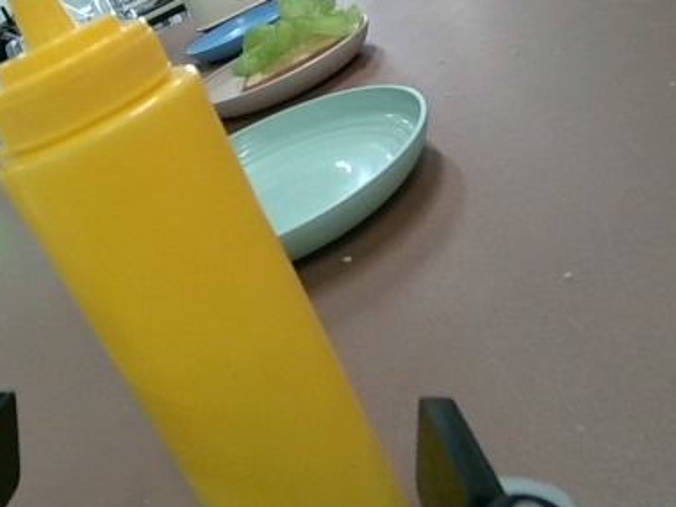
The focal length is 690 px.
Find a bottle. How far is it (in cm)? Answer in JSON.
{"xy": [177, 268], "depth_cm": 13.6}
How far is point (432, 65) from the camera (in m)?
0.534
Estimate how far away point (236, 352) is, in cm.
14.4
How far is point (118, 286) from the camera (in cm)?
13.7
